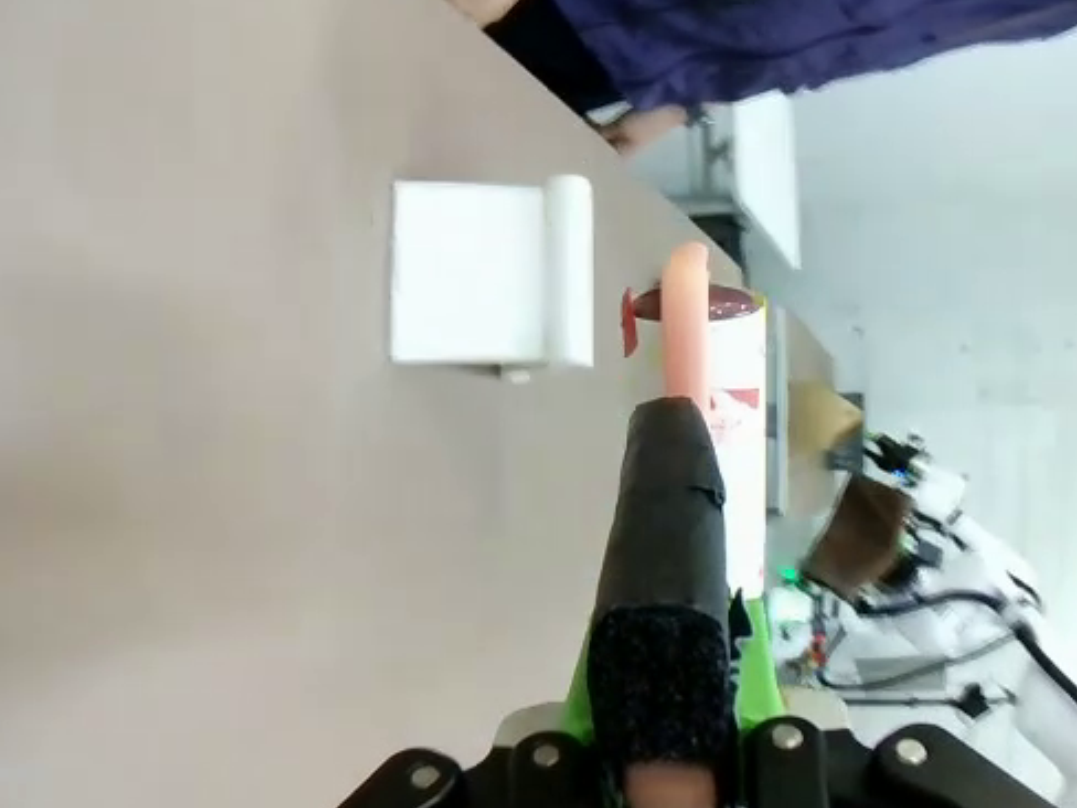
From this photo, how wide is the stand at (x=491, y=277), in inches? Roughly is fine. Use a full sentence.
A grasp on the stand at (x=491, y=277) requires a jaw opening of about 4 inches.

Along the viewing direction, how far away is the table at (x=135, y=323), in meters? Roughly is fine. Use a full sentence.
The table at (x=135, y=323) appears at a camera distance of 0.27 meters.

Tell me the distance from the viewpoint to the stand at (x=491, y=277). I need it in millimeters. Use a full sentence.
Looking through the camera, the stand at (x=491, y=277) is about 438 millimeters away.

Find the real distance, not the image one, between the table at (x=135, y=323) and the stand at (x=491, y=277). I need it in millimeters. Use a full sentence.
The distance of the table at (x=135, y=323) from the stand at (x=491, y=277) is about 211 millimeters.

